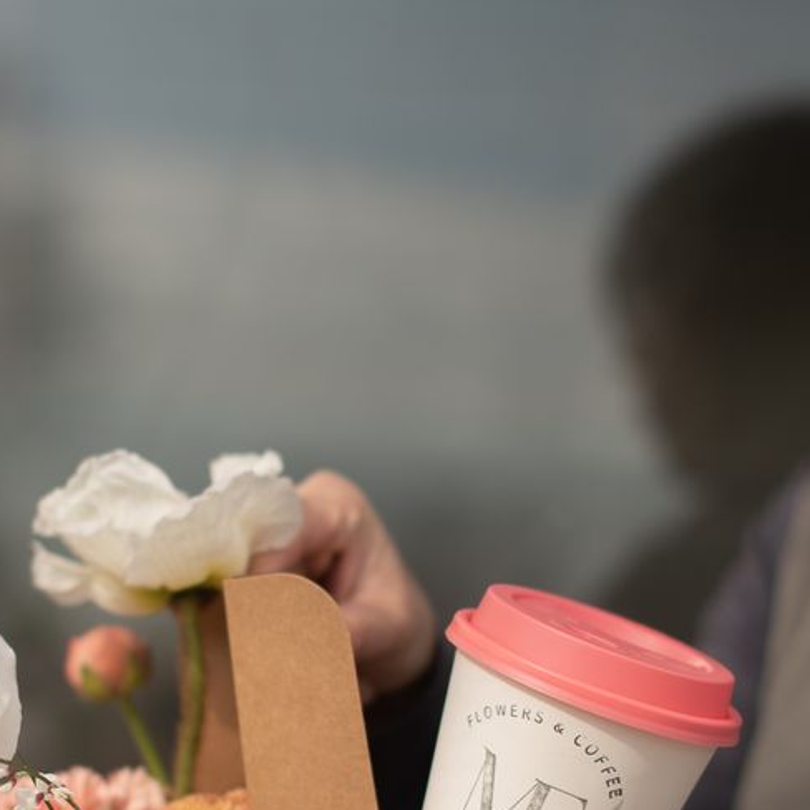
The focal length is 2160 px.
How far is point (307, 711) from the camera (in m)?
0.686
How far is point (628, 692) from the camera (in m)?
0.631
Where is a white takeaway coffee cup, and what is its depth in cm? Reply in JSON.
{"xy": [560, 746], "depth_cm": 63.9}
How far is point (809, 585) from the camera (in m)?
0.901
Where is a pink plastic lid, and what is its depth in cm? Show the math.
Position in the image: (600, 664)
Opposite edges: (458, 613), (739, 719)
Size in pixels = √((739 - 458)² + (719 - 613)²) = 300 px
Real size ≈ 8.9 cm
Depth = focal length × real size / size in pixels = 2160 × 8.9 / 300 = 64.1 cm
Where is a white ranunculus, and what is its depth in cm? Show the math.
Position in the image: (158, 530)
Opposite edges: (34, 556), (299, 502)
Size in pixels = √((299 - 34)² + (556 - 502)²) = 270 px
Real size ≈ 8.8 cm
Depth = focal length × real size / size in pixels = 2160 × 8.8 / 270 = 70.4 cm
